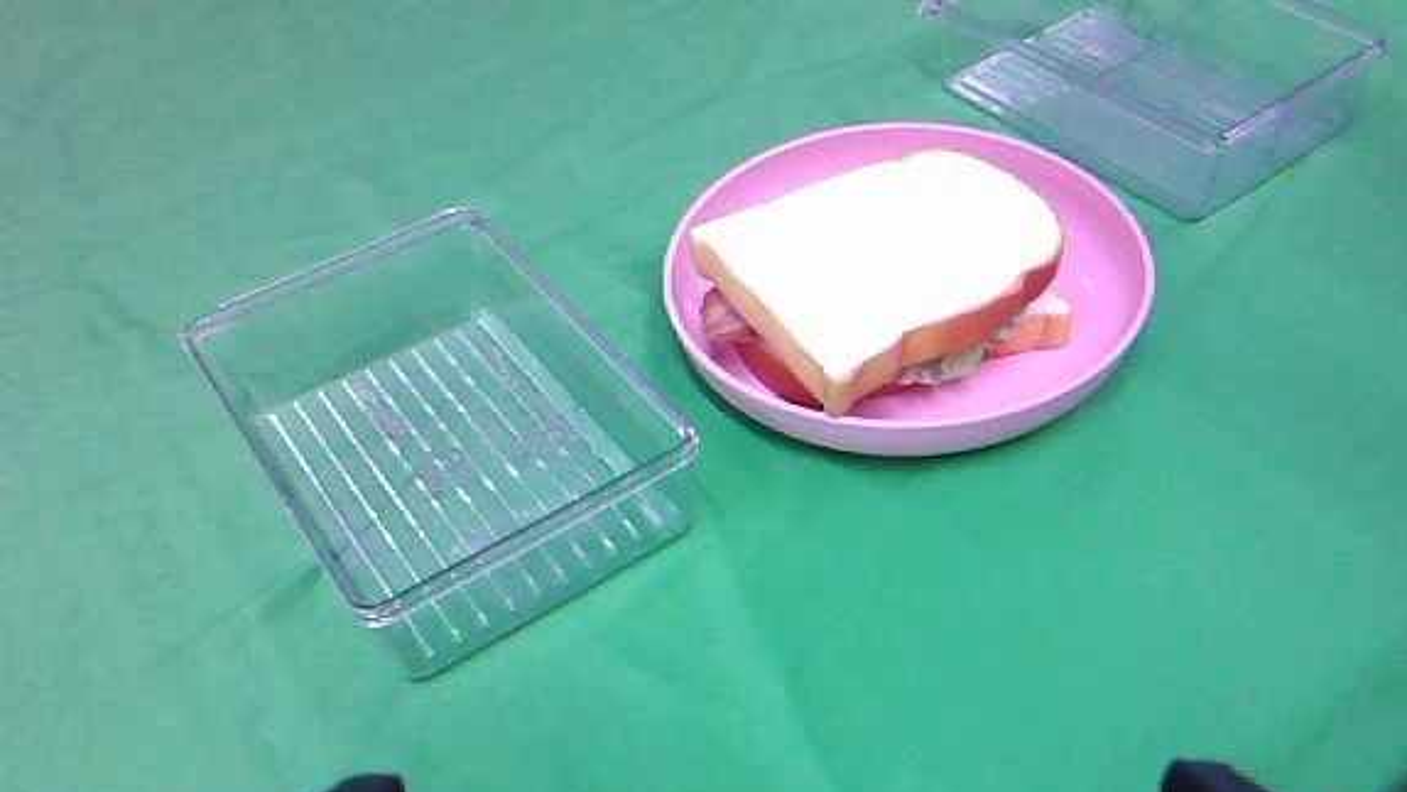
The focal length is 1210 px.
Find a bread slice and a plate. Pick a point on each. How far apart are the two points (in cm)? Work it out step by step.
Bread slice: at (886, 268), depth ~ 49.7 cm
Plate: at (1011, 393), depth ~ 50.4 cm
Difference in the image plane ~ 7.3 cm
Depth difference = 50.4 - 49.7 = 0.7 cm
Total distance = sqrt(difference in the image plane**2 + depth difference**2) = sqrt(7.3**2 + 0.7**2) = 7.3 cm
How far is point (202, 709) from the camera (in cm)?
42.8
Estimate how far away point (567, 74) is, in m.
0.703
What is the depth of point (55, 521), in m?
0.491
